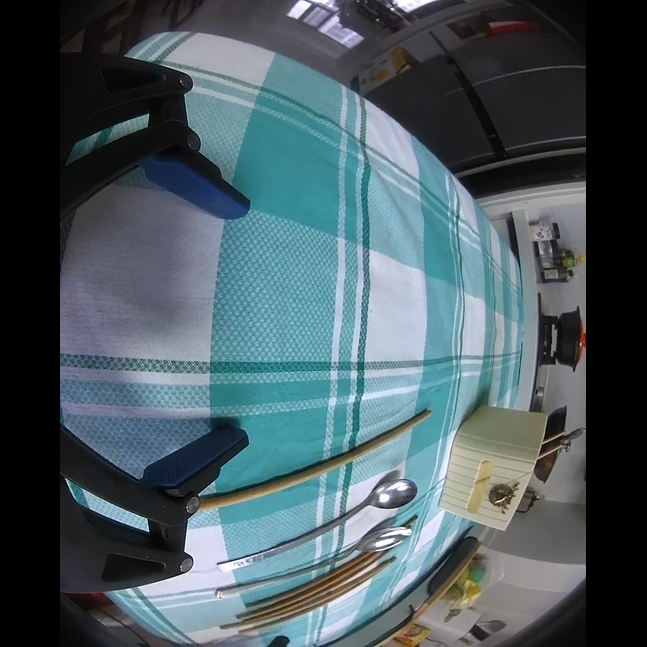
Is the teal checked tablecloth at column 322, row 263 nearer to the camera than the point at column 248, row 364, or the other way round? the point at column 248, row 364
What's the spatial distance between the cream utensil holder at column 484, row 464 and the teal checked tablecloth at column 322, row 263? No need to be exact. 307 millimetres
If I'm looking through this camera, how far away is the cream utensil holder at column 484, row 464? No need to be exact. 222 millimetres
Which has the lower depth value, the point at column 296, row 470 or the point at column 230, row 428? the point at column 230, row 428
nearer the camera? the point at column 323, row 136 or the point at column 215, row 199 the point at column 215, row 199
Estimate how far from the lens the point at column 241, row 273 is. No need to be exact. 112 millimetres
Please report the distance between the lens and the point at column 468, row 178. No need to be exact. 603 millimetres
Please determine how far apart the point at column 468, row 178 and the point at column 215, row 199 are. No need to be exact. 849 millimetres
